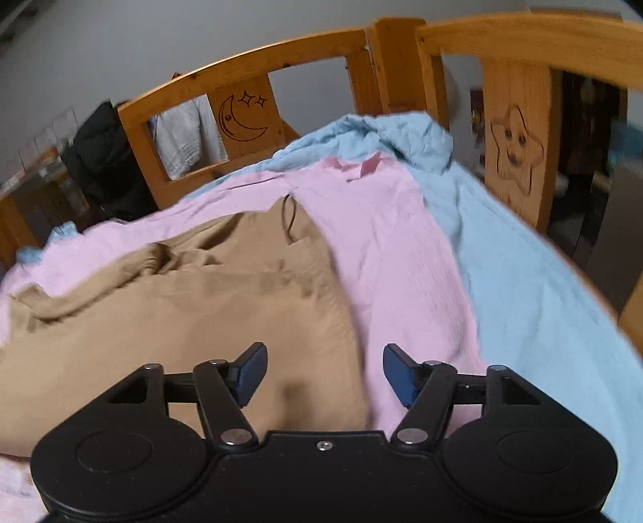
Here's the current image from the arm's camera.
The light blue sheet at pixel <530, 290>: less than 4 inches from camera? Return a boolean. False
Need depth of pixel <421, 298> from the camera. 8.9 inches.
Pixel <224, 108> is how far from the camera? 18.4 inches.
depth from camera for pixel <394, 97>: 17.5 inches.
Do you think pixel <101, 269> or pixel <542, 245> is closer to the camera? Pixel <542, 245>.
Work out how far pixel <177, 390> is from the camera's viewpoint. 3.2 inches.
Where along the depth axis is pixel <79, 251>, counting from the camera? 17.8 inches.
